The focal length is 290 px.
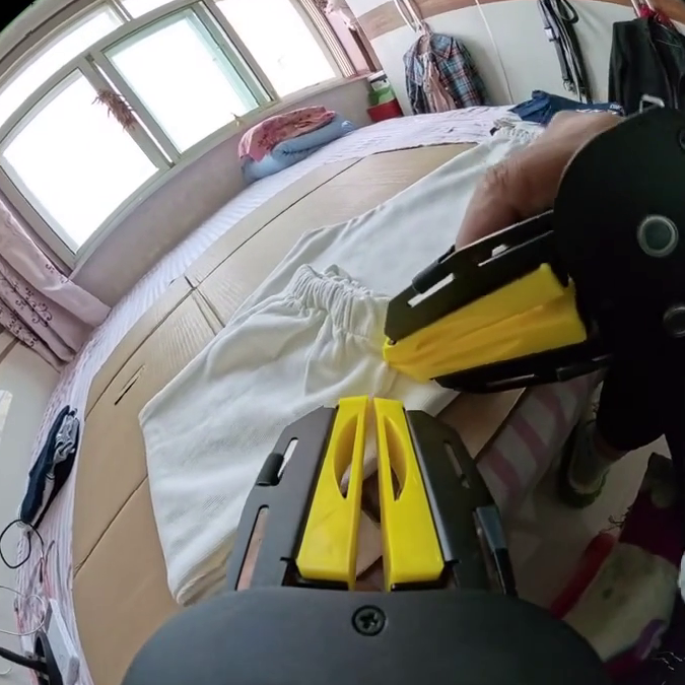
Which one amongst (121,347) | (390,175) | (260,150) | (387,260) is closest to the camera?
(387,260)

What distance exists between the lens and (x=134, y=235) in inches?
77.48

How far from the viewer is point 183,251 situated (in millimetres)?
1661

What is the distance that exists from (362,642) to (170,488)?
1.116ft

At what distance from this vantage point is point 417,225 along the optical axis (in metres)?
0.42

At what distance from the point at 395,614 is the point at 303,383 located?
0.27 metres

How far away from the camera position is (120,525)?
31.3cm

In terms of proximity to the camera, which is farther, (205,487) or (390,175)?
(390,175)

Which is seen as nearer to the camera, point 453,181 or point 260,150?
point 453,181

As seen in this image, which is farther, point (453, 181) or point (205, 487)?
point (453, 181)

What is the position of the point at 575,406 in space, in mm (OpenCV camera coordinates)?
(263, 60, 250)

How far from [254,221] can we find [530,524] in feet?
4.54

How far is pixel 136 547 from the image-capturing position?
26.8 centimetres

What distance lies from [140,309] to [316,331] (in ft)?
4.50

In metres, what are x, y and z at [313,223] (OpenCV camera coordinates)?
(-0.073, -0.293, 0.683)

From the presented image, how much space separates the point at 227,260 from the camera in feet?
2.74

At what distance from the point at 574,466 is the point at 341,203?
0.96 meters

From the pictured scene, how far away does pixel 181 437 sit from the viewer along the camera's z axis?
1.086 feet

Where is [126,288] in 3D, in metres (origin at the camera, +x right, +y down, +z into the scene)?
(-1.798, -0.529, 2.026)

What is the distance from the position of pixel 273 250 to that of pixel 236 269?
0.388 ft

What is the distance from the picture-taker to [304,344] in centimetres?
33.5

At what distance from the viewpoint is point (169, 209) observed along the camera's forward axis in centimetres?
206.2

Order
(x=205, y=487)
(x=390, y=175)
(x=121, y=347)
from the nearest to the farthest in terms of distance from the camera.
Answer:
(x=205, y=487) → (x=390, y=175) → (x=121, y=347)
